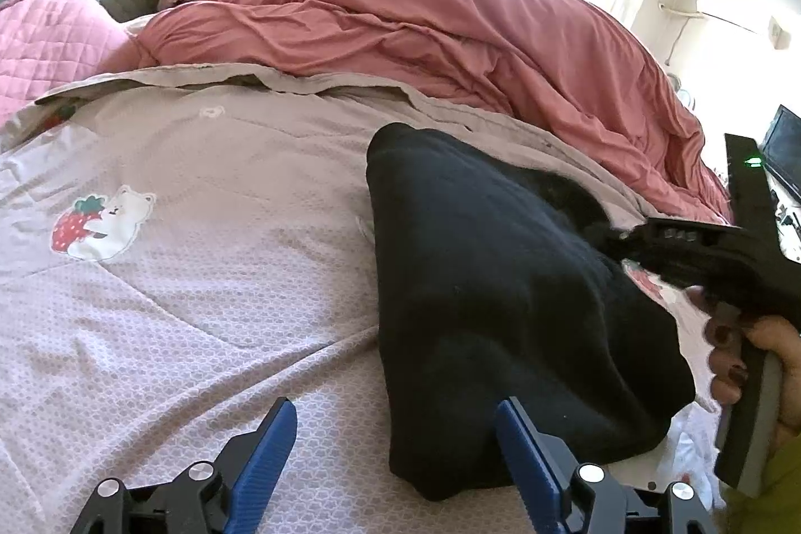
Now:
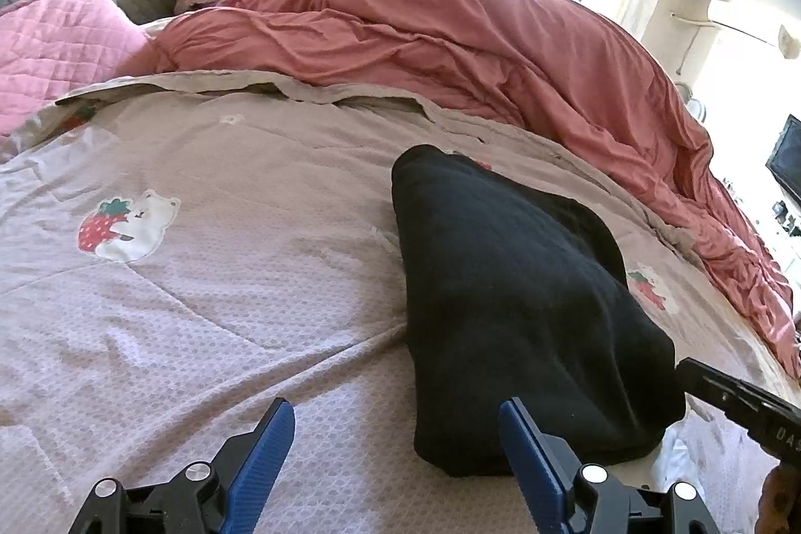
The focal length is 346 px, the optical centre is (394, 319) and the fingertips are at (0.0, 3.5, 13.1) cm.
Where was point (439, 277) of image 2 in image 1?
[420, 270]
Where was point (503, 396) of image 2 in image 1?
[501, 395]
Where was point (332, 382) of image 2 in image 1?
[313, 384]
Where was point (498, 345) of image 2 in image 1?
[483, 342]
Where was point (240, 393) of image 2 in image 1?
[212, 398]
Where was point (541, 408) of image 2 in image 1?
[535, 408]
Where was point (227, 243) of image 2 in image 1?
[203, 237]
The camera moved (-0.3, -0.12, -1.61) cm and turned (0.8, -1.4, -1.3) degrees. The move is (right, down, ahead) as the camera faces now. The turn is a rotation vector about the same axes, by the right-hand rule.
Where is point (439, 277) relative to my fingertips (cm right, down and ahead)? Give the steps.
Same point in image 1: (420, 270)
Lens distortion: small
Without the rotation = (420, 270) rotated by (-0.8, 1.4, 1.3) degrees = (430, 276)
Shift in x = 430 - 439 = -9 px, too small to triangulate
Depth ≈ 17.0 cm
Right of the camera = (x - centre x) × depth / focal length = (439 - 394) × 17.0 / 346 = 2.2 cm
Down from the camera = (y - centre y) × depth / focal length = (277 - 319) × 17.0 / 346 = -2.1 cm
Offset = (right, down, depth) - fingertips = (2.2, -2.1, 17.0) - (0.0, 3.5, 13.1) = (2.2, -5.6, 3.9) cm
Between the fingers? no
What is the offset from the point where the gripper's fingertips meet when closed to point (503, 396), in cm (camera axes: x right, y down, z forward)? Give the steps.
Same point in image 1: (501, 395)
Lens distortion: small
Without the rotation = (501, 395) rotated by (-0.8, 1.4, 1.3) degrees = (509, 403)
Shift in y = 403 - 396 = 7 px, too small to triangulate
Depth ≈ 13.8 cm
Right of the camera ≈ 4.6 cm
Down from the camera ≈ 3.3 cm
Offset = (right, down, depth) - fingertips = (4.6, 3.3, 13.8) - (0.0, 3.5, 13.1) = (4.6, -0.2, 0.7) cm
Between the fingers? maybe
